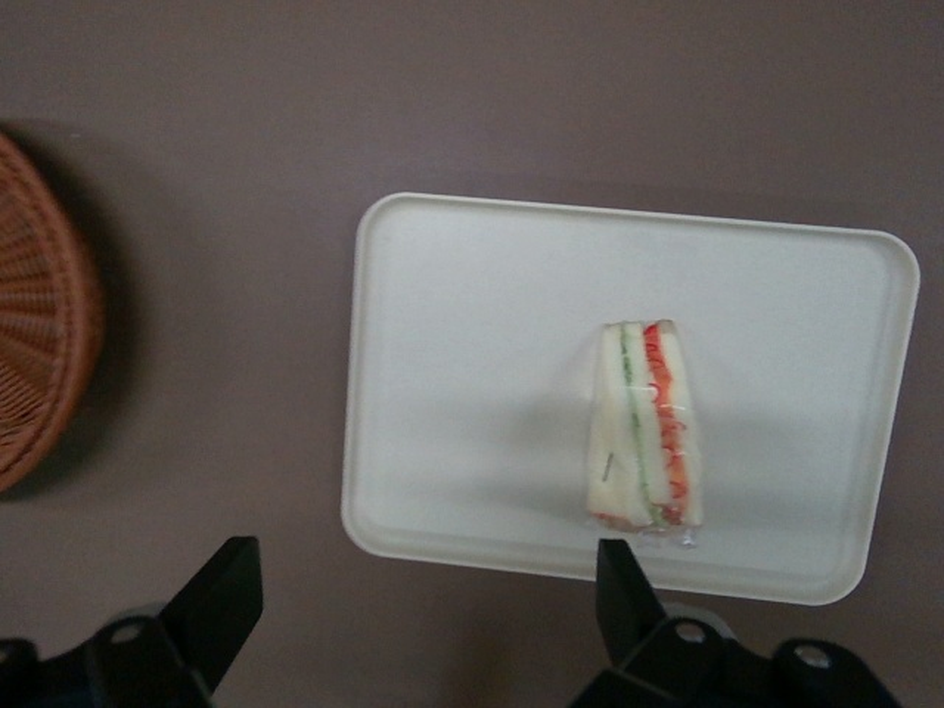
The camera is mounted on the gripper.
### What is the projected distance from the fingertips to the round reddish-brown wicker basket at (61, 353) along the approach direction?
8.7 in ahead.

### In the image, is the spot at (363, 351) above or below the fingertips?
The spot at (363, 351) appears above the fingertips in the image.

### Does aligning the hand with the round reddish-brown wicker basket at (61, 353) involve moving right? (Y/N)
N

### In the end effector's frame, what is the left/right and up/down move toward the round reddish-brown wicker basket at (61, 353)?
It's 10.3 in to the left and 0.9 in up in the gripper's frame.

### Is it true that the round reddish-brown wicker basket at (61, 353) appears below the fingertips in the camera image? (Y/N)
N.

